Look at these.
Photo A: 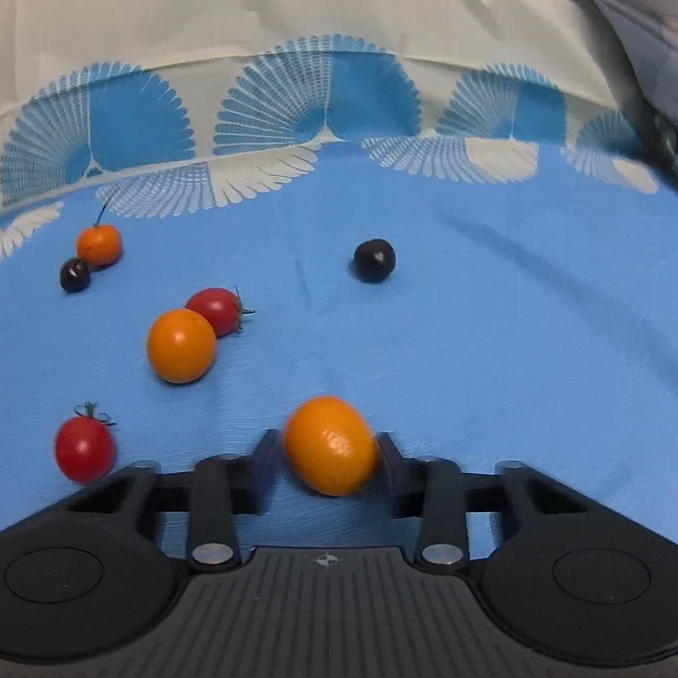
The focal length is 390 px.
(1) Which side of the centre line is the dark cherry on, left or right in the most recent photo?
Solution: Left
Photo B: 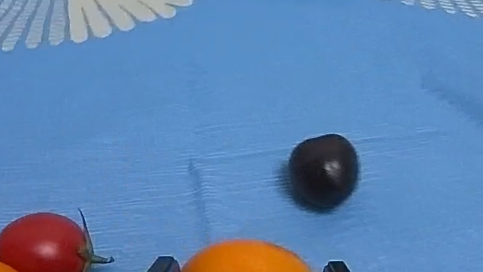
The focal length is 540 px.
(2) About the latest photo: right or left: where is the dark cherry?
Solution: Right
